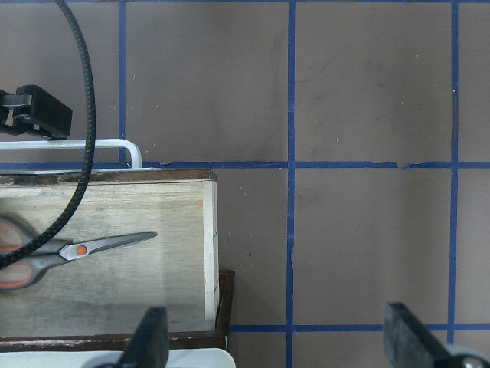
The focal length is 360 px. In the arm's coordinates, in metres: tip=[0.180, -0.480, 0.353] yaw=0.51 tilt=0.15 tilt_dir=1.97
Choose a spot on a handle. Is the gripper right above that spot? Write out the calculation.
Handle: pixel (27, 271)
Going straight down, the gripper lands at: (253, 235)
Offset right in the image ≈ -0.247 m
Offset up in the image ≈ -0.019 m
Image right, in the arm's axes = (cos(yaw), sin(yaw)) = (cos(0.51), sin(0.51)) = (0.873, 0.488)
Image up, in the arm's axes = (-sin(yaw), cos(yaw)) = (-0.488, 0.873)
Move = offset right × image right + offset up × image up = -0.247 × (0.873, 0.488) + (-0.019) × (-0.488, 0.873) = (-0.206, -0.137) m
Goal = tip + move = (0.180, -0.480) + (-0.206, -0.137) = (-0.026, -0.617) m
Length of the move = √((-0.206)² + (-0.137)²) = 0.247 m
Lined up (within 0.02 m)? 0.247 ≥ 0.02, so no
